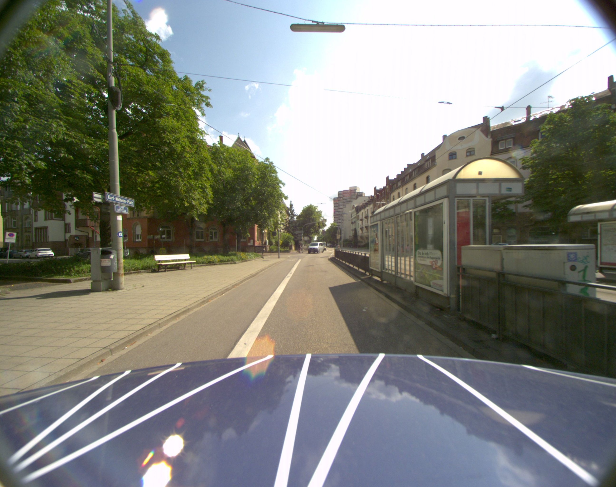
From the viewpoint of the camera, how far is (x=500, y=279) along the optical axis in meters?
3.06

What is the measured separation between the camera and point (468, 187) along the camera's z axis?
3923mm

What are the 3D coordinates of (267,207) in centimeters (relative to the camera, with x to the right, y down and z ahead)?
(-383, -352, 2007)

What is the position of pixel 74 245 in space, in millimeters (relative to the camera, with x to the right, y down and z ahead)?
(-42092, -72, 38841)

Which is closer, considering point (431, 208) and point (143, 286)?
point (431, 208)

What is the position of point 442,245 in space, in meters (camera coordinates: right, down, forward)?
(2.55, 0.00, 4.15)

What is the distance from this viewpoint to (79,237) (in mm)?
38833

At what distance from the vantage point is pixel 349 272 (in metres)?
11.7

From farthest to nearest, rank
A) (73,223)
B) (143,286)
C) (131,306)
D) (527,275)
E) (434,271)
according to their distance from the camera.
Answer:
(73,223) → (143,286) → (131,306) → (434,271) → (527,275)

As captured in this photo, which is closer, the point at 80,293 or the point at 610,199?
the point at 80,293

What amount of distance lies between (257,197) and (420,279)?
17.4 m

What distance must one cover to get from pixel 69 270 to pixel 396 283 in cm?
1291

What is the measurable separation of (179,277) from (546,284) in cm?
1196

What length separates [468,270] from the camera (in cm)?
364

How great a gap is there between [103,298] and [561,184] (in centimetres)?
3009

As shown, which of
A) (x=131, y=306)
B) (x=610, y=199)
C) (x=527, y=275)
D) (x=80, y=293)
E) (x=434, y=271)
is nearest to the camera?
(x=527, y=275)

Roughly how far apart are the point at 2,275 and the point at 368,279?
16982 mm

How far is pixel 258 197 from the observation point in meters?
20.1

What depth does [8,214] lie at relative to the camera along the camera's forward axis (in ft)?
145

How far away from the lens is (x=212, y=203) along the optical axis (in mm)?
16653

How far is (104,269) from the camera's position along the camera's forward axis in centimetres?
634

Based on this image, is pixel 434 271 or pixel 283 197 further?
pixel 283 197

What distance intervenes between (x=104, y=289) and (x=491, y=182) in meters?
10.3
